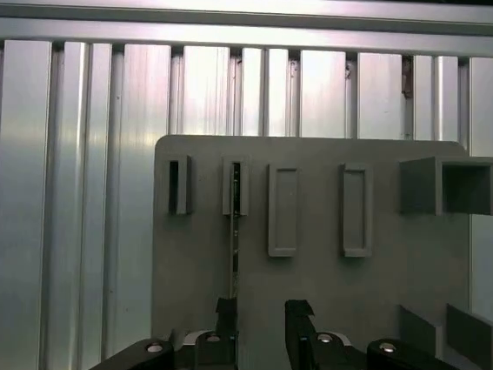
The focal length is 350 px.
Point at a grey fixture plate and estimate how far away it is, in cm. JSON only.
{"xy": [415, 269], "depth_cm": 22.4}
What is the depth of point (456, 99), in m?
0.237
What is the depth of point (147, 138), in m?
0.229
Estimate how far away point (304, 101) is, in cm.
23.4
